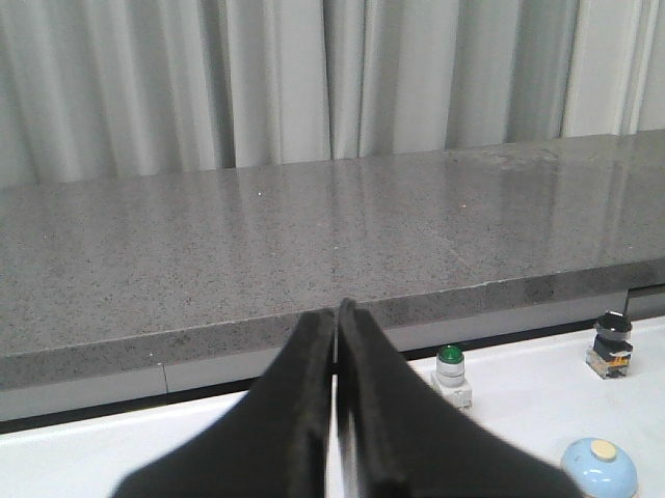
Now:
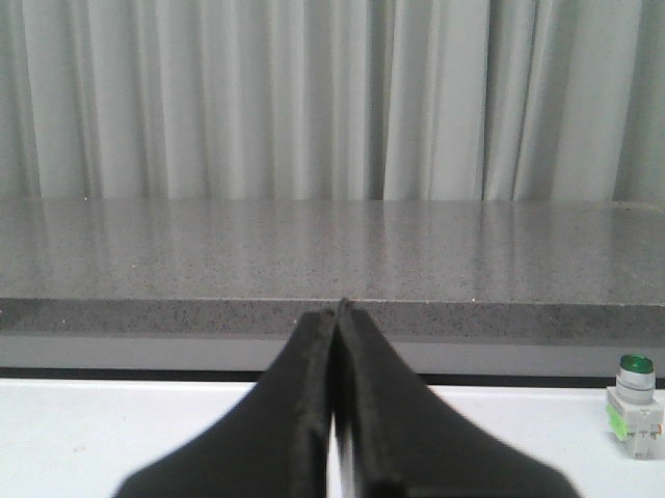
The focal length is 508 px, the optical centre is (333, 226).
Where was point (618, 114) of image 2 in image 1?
[446, 67]
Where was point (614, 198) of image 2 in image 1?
[445, 147]
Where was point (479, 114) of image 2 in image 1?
[321, 74]
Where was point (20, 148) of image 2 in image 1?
out of view
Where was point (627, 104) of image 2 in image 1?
[452, 56]
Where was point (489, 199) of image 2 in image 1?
[338, 158]
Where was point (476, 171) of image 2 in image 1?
[323, 130]
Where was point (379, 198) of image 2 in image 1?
[232, 166]
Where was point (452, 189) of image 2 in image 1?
[303, 149]
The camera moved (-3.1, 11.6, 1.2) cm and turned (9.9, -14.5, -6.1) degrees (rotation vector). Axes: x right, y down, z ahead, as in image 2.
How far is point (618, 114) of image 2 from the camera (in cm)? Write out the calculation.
In image 1: (446, 67)
Lens distortion: small
Corrected for the turn = (446, 67) rotated by (-9.9, 14.5, 6.1) degrees = (598, 170)
Parallax in y = 170 - 114 = 56 px
Pixels from centre = 170 - 226 = -56 px
Depth = (focal length · move down - pixels from centre · move ahead) / parallax = (508 · 11.6 - (-56) · 1.2) / 56 = (5892.8 - (-67.2)) / 56 = 5960 / 56 = 106.4 cm
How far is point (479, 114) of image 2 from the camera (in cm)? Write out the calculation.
In image 1: (321, 74)
Lens distortion: small
Corrected for the turn = (321, 74) rotated by (-9.9, 14.5, 6.1) degrees = (462, 169)
Parallax in y = 169 - 114 = 55 px
Pixels from centre = 169 - 226 = -57 px
Depth = (focal length · move down - pixels from centre · move ahead) / parallax = (508 · 11.6 - (-57) · 1.2) / 55 = (5892.8 - (-68.4)) / 55 = 5961.2 / 55 = 108.4 cm
